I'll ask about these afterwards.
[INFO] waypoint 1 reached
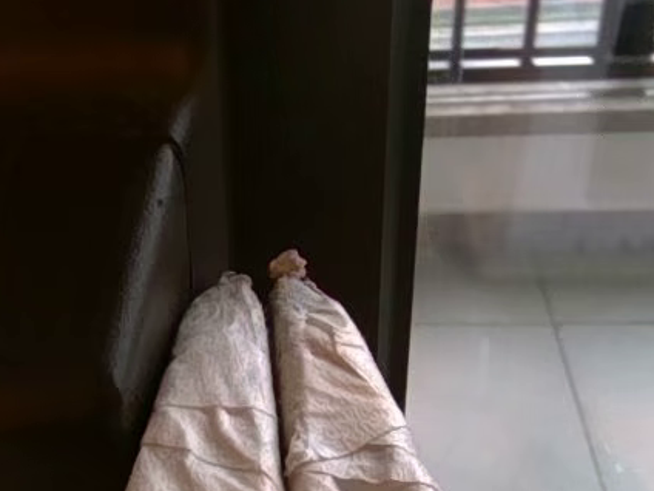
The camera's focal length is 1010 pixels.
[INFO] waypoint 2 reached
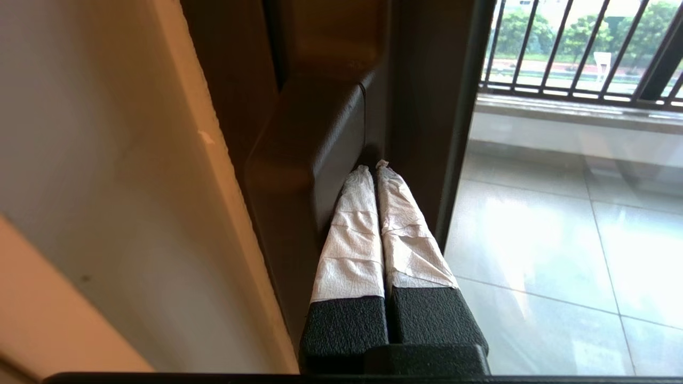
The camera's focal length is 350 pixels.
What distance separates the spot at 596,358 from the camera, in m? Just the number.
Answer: 1.11
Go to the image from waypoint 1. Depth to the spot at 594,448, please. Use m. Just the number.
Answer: 1.69
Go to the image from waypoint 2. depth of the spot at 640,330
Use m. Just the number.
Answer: 1.18
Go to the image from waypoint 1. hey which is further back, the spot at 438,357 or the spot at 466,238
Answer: spot at 466,238
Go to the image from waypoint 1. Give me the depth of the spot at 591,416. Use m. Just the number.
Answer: 1.76
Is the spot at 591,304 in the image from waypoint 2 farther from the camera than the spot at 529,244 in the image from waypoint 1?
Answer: no
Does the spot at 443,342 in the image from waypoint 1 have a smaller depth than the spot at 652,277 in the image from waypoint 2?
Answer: no
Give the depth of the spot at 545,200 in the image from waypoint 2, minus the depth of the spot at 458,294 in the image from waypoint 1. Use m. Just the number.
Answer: -0.35
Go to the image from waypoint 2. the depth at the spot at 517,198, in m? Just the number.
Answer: 1.71
